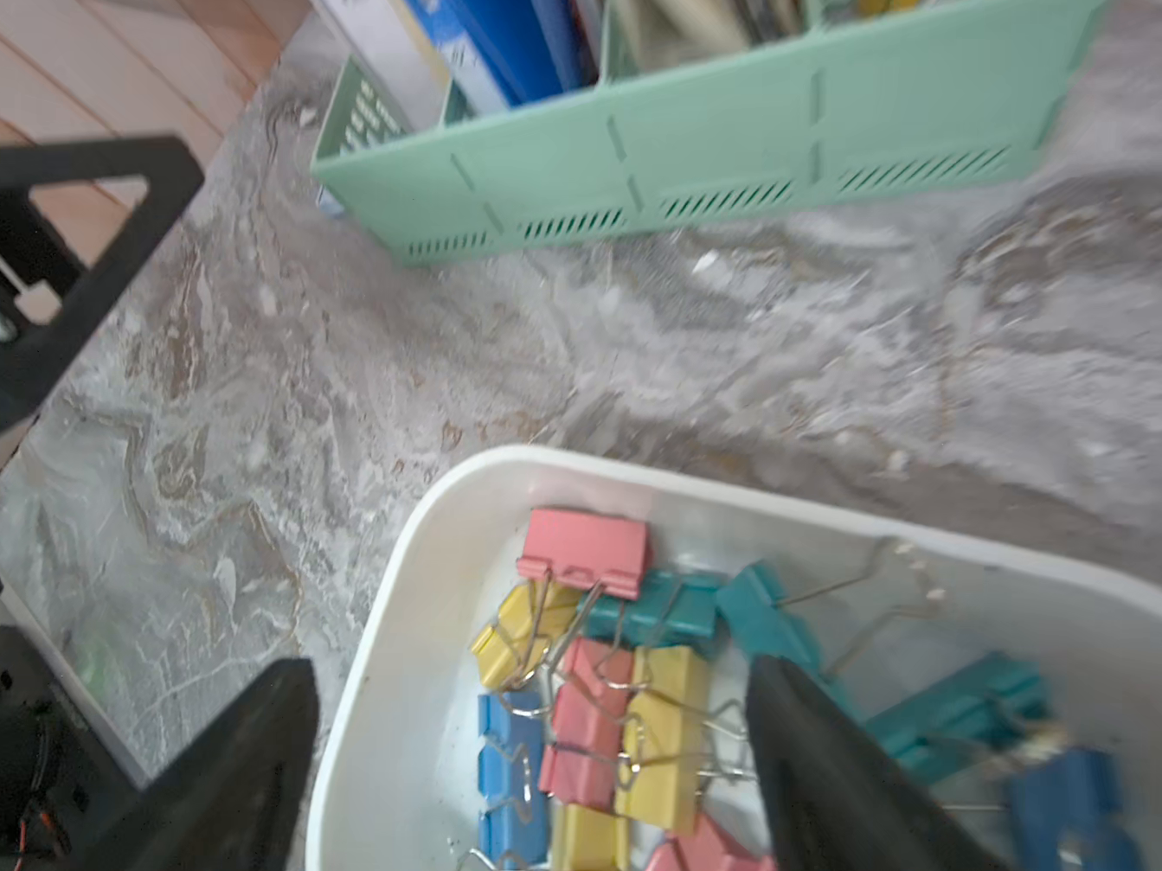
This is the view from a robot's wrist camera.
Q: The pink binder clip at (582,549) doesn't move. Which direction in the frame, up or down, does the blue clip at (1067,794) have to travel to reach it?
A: up
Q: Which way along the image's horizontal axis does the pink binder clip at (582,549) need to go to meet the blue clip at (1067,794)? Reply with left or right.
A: right
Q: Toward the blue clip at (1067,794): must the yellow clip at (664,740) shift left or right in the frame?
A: right
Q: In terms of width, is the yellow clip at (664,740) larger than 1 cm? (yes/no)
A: yes
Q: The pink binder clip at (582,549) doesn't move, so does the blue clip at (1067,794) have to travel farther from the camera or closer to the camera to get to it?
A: farther
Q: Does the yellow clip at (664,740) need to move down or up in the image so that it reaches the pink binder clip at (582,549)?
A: up
